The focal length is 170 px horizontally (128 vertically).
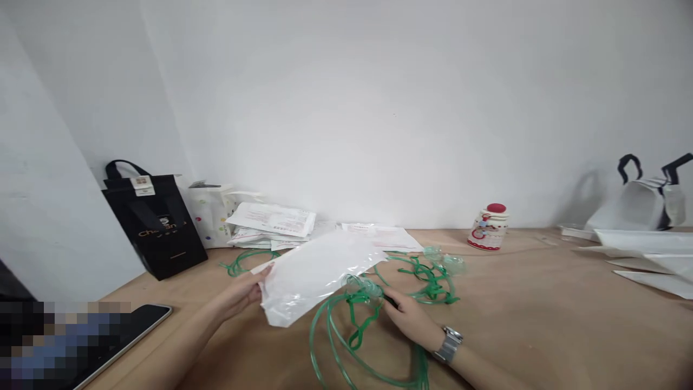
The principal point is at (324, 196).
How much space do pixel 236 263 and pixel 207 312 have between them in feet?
0.758

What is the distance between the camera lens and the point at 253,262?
19.17 inches

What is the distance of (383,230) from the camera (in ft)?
2.098

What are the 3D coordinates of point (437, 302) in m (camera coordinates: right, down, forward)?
(0.235, 0.292, 0.354)

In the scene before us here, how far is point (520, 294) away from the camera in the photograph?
347 mm

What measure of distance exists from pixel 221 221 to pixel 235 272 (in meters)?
0.203

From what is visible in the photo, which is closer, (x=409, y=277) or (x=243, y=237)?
(x=409, y=277)

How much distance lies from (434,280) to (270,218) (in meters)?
0.472

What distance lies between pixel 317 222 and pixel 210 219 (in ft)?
1.138

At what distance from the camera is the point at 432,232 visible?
64.4 cm

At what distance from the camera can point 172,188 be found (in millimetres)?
408

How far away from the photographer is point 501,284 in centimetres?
37.0

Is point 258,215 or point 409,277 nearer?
point 409,277

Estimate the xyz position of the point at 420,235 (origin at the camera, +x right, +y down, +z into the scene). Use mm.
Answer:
(349, 190, 620)

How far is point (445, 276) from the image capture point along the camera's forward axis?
16.20 inches

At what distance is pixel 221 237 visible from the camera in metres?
0.543

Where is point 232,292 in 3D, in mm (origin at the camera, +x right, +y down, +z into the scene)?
(-150, 209, 280)

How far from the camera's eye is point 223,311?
10.41 inches

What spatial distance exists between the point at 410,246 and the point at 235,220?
55.7cm

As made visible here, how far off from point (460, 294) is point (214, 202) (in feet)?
2.257
